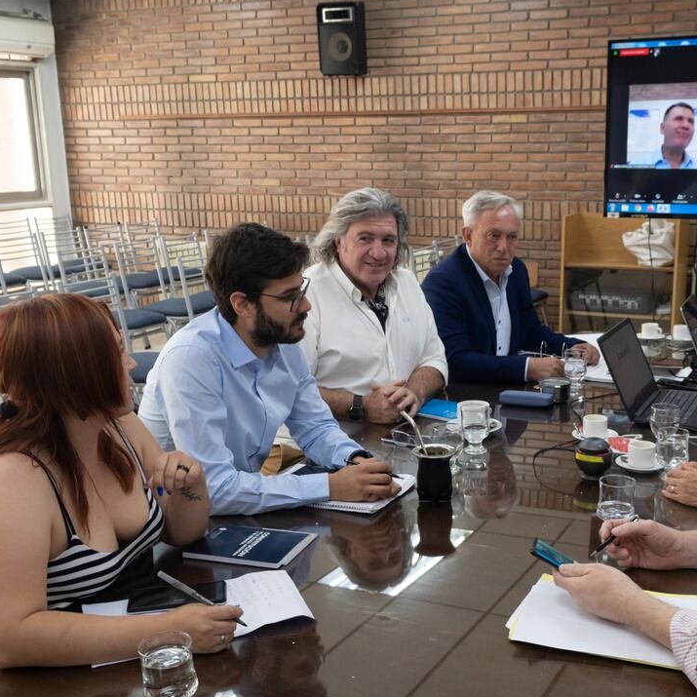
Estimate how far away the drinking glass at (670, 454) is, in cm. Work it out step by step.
Edges: (666, 428), (666, 476)
Actual size ≈ 12.4 cm
Size in the image = 476 - 428 = 48 px
Focal length ≈ 920 px
Distance = focal length × actual size / size in the image = 920 × 12.4 / 48 = 237.7 cm
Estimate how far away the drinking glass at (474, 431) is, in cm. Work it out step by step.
Edges: (474, 400), (474, 456)
Actual size ≈ 15.7 cm
Size in the image = 456 - 400 = 56 px
Distance = focal length × actual size / size in the image = 920 × 15.7 / 56 = 257.9 cm
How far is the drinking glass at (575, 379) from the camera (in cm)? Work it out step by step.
Edges: (575, 353), (574, 401)
Actual size ≈ 16.5 cm
Size in the image = √((575 - 574)² + (401 - 353)²) = 48 px
Distance = focal length × actual size / size in the image = 920 × 16.5 / 48 = 316.2 cm
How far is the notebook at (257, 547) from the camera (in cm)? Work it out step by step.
Edges: (182, 556), (315, 536)
Actual size ≈ 27.5 cm
Size in the image = √((315 - 182)² + (556 - 536)²) = 134 px
Distance = focal length × actual size / size in the image = 920 × 27.5 / 134 = 188.8 cm
